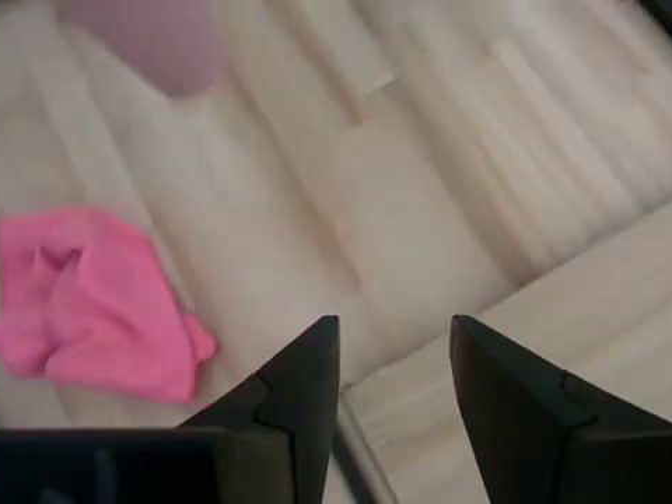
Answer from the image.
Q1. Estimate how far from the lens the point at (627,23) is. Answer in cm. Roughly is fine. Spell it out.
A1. forty-four centimetres

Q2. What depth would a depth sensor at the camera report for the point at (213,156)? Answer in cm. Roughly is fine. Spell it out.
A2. forty-four centimetres

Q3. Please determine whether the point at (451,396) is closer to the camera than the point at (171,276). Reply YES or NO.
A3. YES

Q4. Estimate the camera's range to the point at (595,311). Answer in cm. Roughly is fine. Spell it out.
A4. thirty-three centimetres

